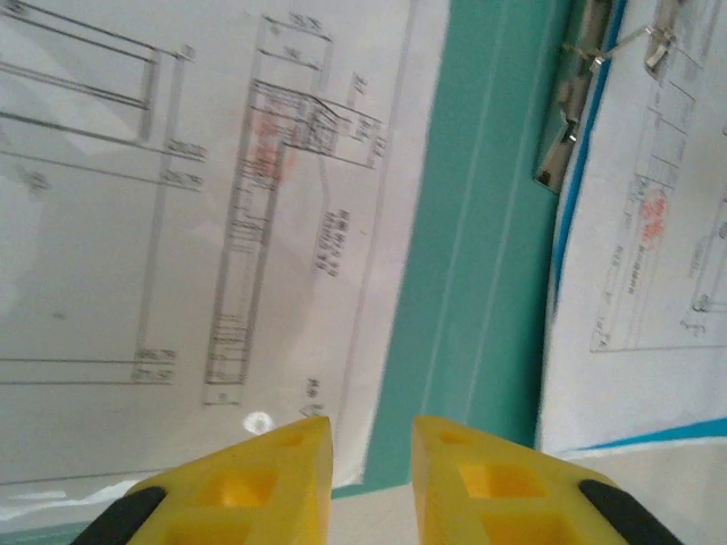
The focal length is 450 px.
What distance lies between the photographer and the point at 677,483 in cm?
25.3

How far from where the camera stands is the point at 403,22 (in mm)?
116

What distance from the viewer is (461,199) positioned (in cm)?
13.5

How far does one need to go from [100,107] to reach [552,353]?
0.527 ft

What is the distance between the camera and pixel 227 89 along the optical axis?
9.8 cm

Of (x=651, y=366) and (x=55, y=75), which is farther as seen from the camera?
(x=651, y=366)

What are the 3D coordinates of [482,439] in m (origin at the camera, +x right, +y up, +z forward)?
(0.021, -0.029, 0.077)

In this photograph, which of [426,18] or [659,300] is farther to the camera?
[659,300]

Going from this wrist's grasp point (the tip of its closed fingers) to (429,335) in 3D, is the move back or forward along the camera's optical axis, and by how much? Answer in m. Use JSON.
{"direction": "forward", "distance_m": 0.045}

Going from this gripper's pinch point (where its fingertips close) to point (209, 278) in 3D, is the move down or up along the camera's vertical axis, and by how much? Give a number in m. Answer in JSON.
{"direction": "up", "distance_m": 0.033}

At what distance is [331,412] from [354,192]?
0.202ft

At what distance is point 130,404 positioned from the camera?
101mm

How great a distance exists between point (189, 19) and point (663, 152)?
7.20 inches

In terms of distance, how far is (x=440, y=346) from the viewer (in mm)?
141

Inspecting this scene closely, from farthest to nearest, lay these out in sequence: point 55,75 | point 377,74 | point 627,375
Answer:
point 627,375, point 377,74, point 55,75

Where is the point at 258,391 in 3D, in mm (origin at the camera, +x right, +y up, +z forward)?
(-27, -31, 114)

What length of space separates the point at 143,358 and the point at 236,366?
21 mm

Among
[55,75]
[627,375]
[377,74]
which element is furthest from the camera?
[627,375]

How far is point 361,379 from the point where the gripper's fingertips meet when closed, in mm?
36

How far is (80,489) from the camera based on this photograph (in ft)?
0.325

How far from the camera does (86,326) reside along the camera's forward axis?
94 millimetres

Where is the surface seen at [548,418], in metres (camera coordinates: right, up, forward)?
(0.072, -0.057, 0.174)

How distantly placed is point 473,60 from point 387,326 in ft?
0.265

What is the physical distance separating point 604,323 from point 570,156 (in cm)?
7.4

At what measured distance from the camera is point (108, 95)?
0.088 meters

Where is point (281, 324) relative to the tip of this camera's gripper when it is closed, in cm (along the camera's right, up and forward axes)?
(-2.3, 2.2, 2.0)

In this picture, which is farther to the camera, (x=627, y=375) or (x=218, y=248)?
(x=627, y=375)
